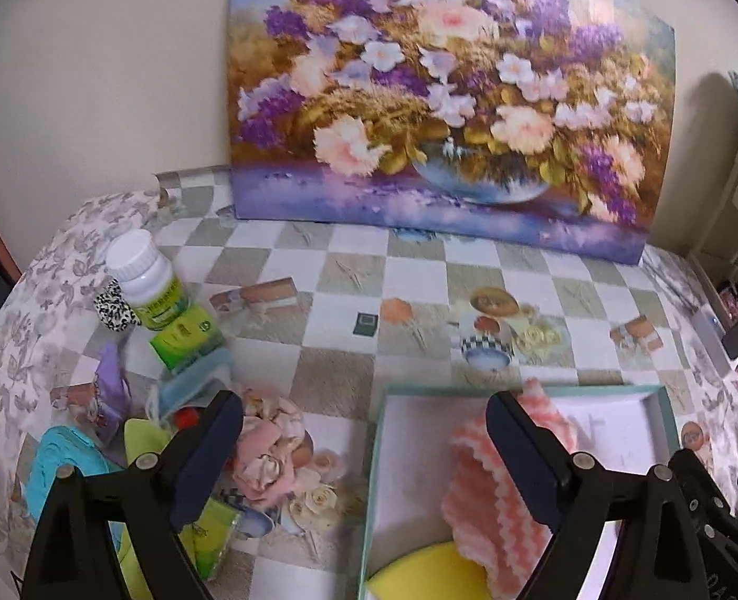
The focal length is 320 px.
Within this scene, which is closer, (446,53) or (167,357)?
(167,357)

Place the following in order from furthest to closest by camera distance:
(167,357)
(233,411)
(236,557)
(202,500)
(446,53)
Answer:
(446,53), (167,357), (236,557), (233,411), (202,500)

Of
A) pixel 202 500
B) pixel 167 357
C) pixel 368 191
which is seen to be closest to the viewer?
pixel 202 500

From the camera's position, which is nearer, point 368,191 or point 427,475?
point 427,475

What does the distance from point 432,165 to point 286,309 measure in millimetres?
226

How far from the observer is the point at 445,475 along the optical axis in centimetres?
20.6

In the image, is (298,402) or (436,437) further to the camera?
(298,402)

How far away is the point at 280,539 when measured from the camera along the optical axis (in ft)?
0.575

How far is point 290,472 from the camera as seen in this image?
197 millimetres

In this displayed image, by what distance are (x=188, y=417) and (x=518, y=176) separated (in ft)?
1.325

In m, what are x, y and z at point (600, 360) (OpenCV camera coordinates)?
(0.242, 0.062, 0.268)

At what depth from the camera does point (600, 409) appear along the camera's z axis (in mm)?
232

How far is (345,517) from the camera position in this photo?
0.189 metres

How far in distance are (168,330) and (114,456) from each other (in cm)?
13.5

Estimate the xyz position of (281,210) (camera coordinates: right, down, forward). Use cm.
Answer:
(-11.2, -11.5, 38.8)

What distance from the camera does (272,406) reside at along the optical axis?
0.728 feet

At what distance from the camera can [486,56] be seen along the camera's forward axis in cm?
25.9

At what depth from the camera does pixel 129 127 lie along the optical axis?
15.76 inches

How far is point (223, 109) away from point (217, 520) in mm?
514

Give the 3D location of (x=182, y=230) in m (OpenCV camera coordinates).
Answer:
(-0.264, -0.101, 0.395)

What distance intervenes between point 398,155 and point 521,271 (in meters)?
0.195

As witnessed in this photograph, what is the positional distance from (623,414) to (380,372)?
9.78 inches

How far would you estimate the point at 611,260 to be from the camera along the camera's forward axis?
1.201 ft
